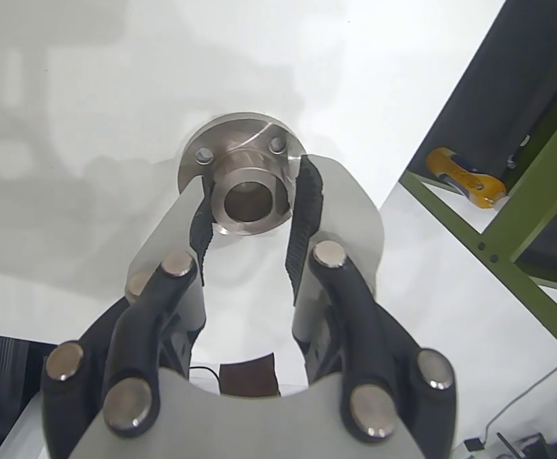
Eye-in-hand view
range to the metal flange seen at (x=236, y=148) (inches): 4.9
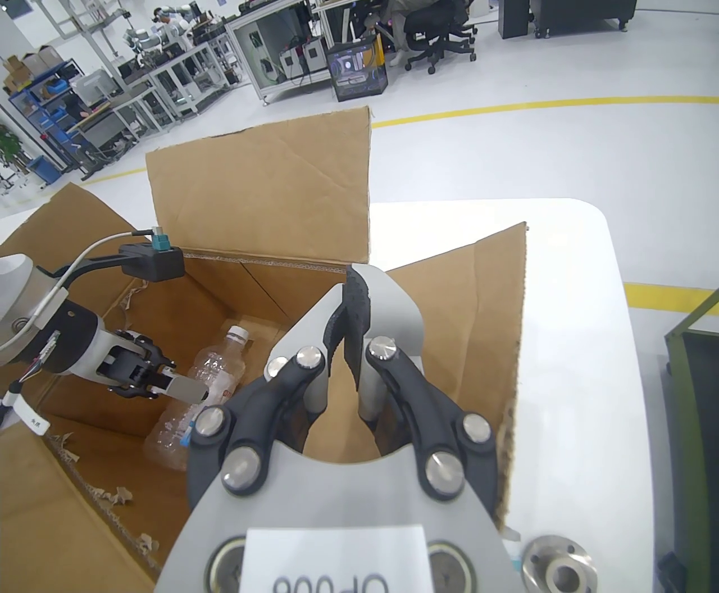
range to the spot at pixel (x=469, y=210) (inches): 17.2
